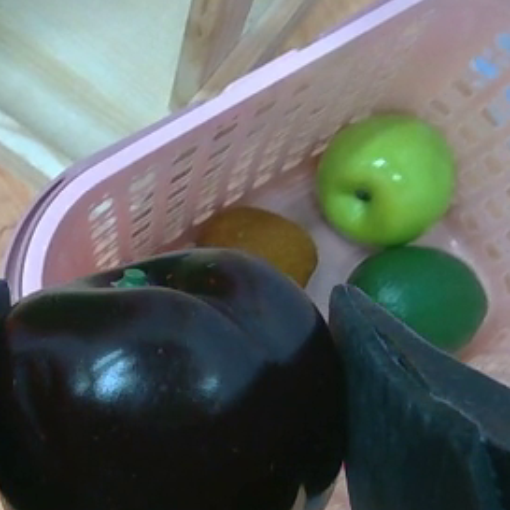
Query: Sweeping the gripper from the image's right edge toward its left edge, which object does it meet first, the brown kiwi or the light green apple?
Result: the light green apple
Query: Someone behind the camera is looking at the brown kiwi. Which way should they turn their head to see the light green apple, right or left?
Result: right
